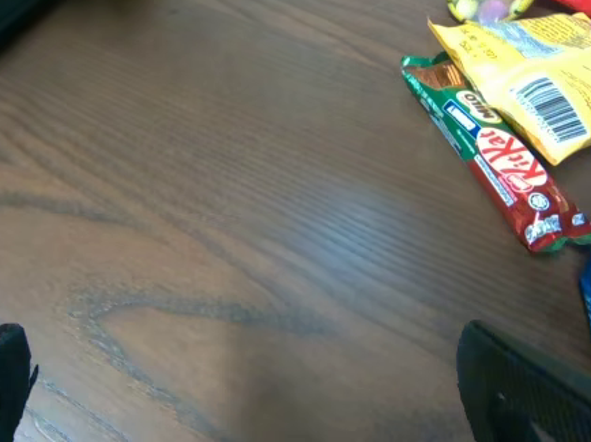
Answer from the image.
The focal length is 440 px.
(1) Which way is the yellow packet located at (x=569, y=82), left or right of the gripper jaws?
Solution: Confirmed: right.
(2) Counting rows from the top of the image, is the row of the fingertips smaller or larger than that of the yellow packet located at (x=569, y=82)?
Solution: The row number is larger for the fingertips.
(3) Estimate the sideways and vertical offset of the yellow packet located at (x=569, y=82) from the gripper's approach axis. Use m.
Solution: The gripper should go 0.171 meters to the right and 0.031 meters up.
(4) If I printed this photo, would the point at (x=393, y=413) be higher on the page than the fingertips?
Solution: No.
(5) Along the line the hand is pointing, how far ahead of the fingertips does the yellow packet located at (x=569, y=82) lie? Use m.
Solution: 0.159 meters ahead.
